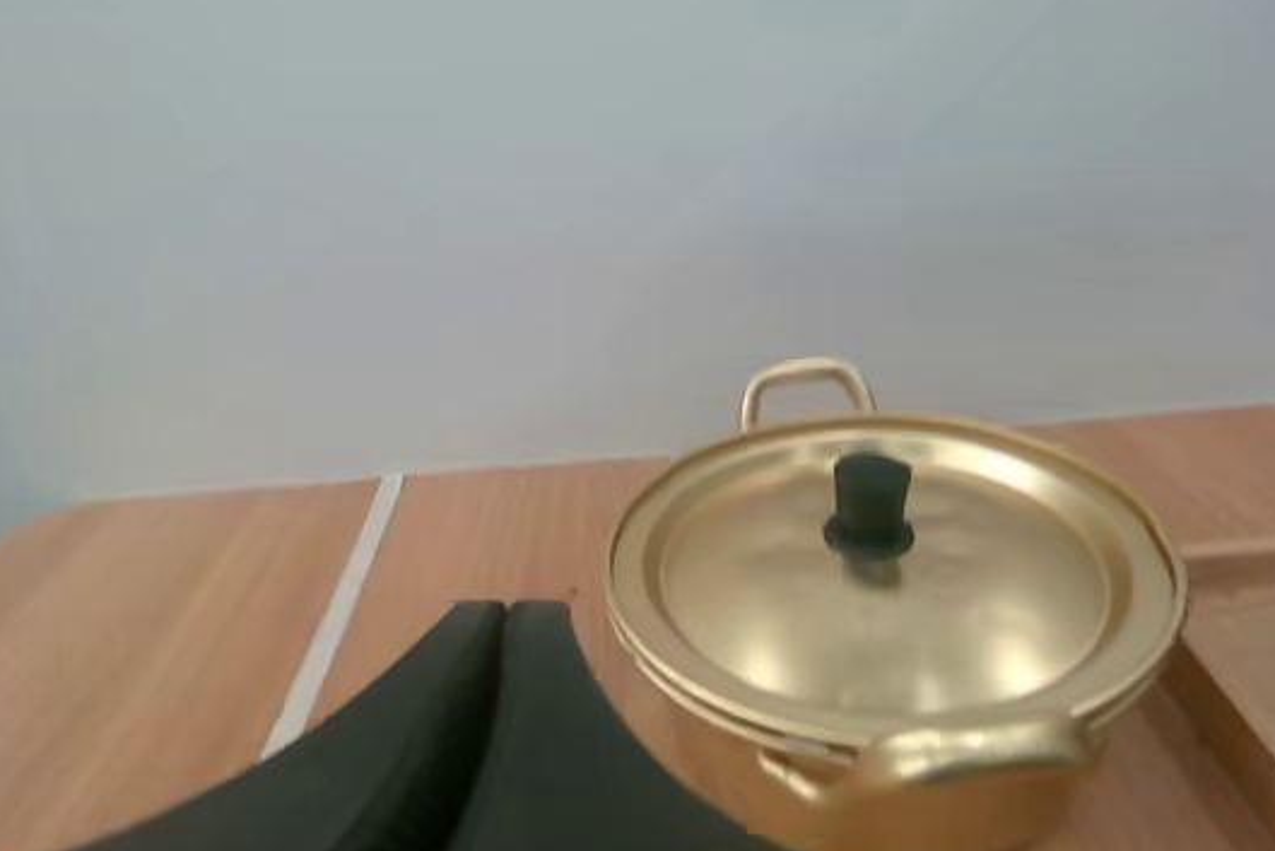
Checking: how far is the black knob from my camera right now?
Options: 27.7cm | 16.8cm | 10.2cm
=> 27.7cm
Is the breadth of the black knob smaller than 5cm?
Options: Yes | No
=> Yes
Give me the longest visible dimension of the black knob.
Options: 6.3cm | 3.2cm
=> 3.2cm
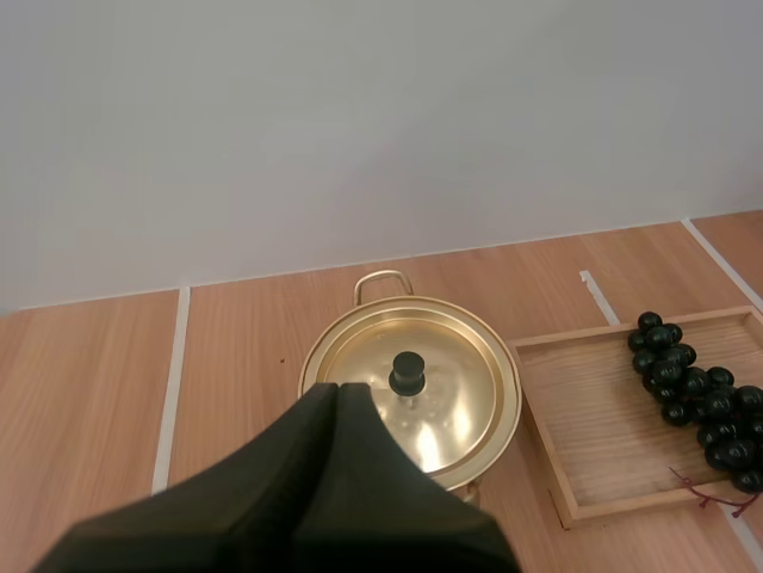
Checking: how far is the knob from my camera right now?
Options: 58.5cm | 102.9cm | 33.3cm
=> 33.3cm
